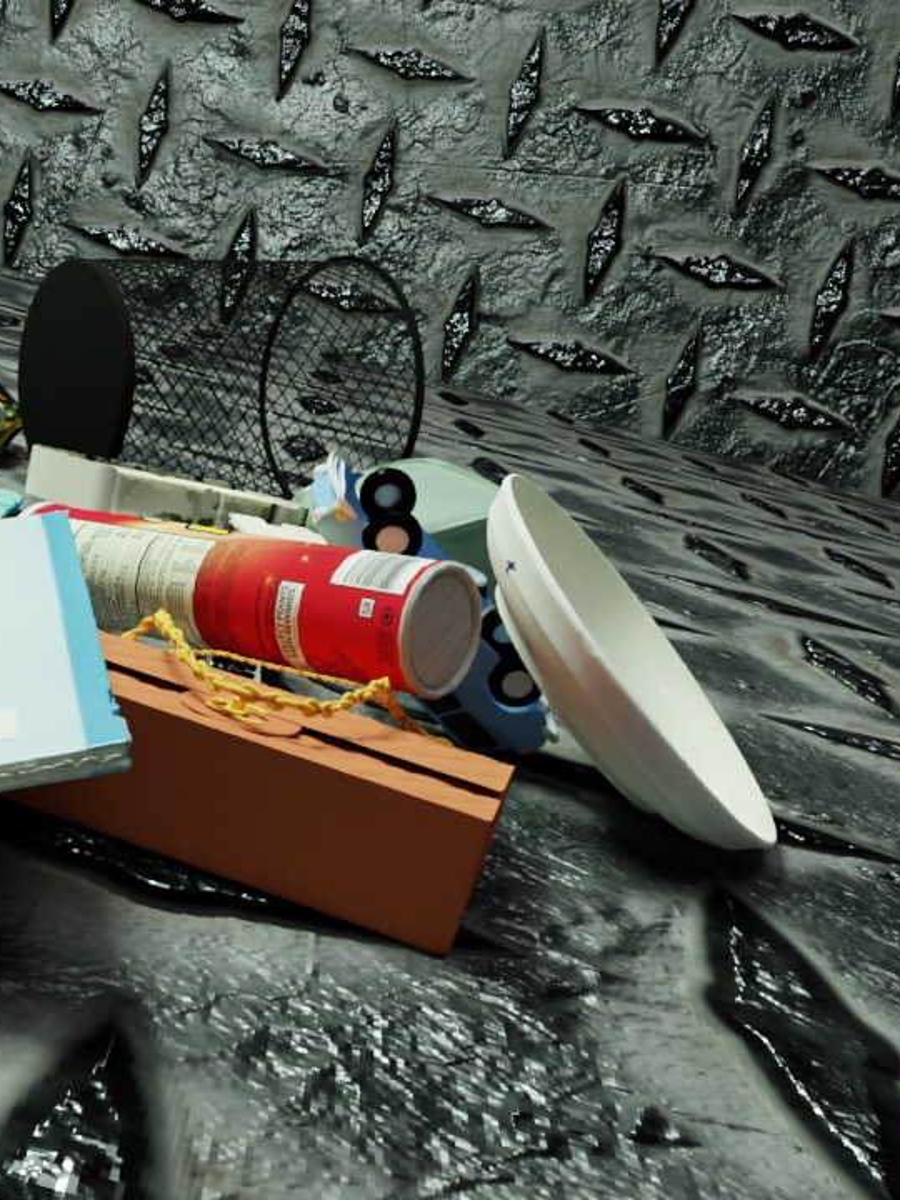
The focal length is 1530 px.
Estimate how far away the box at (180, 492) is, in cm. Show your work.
Edges: (28, 464), (305, 523)
Real size: about 15.4 cm
Size in pixels = sqrt((305 - 28)^2 + (523 - 464)^2) = 283 px
Distance from the camera = focal length * real size / size in pixels = 1530 * 15.4 / 283 = 83.3 cm
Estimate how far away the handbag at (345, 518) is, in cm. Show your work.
Edges: (296, 492), (486, 556)
Real size: about 11.6 cm
Size in pixels = sqrt((486 - 296)^2 + (556 - 492)^2) = 200 px
Distance from the camera = focal length * real size / size in pixels = 1530 * 11.6 / 200 = 88.7 cm
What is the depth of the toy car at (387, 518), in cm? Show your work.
Edges: (333, 450), (514, 752)
Real size: about 14.8 cm
Size in pixels = sqrt((514 - 333)^2 + (752 - 450)^2) = 352 px
Distance from the camera = focal length * real size / size in pixels = 1530 * 14.8 / 352 = 64.3 cm
